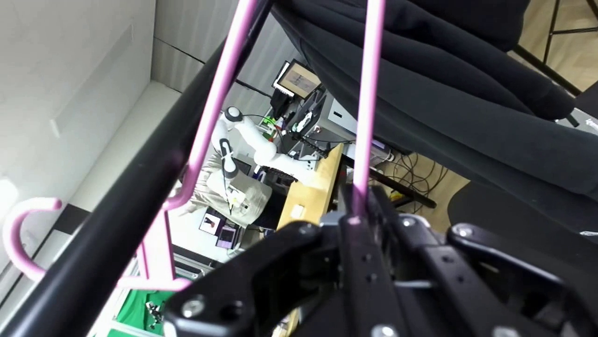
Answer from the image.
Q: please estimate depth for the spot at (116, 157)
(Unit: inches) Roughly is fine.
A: roughly 176 in
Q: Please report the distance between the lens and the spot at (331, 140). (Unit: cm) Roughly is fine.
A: roughly 305 cm
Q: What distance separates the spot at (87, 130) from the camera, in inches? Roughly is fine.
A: roughly 145 in
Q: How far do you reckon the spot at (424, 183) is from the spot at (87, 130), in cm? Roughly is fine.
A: roughly 345 cm
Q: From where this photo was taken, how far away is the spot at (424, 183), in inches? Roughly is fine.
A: roughly 101 in
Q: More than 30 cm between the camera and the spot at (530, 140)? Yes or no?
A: yes
